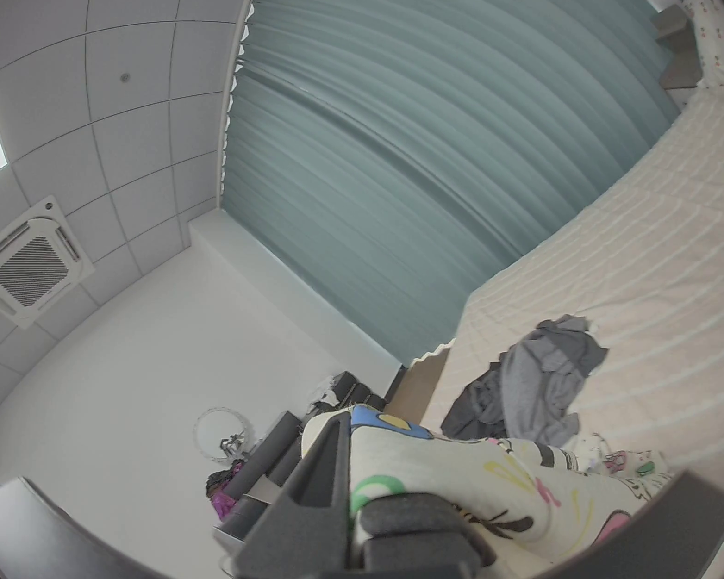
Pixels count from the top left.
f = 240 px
Weighing the surface at x=528, y=115 against the surface at x=350, y=313 for camera distance, the nearer is the surface at x=528, y=115.
Weighing the surface at x=361, y=116 against the surface at x=268, y=408 for camera distance, the nearer is the surface at x=361, y=116.
Weighing the surface at x=368, y=274 against the surface at x=442, y=189 for camera distance, the nearer is the surface at x=442, y=189.
In camera coordinates, the surface at x=225, y=147 has a depth of 198 centimetres.
In the real scene, the surface at x=268, y=408 and the surface at x=528, y=115 are separated by 290 centimetres, point to point.
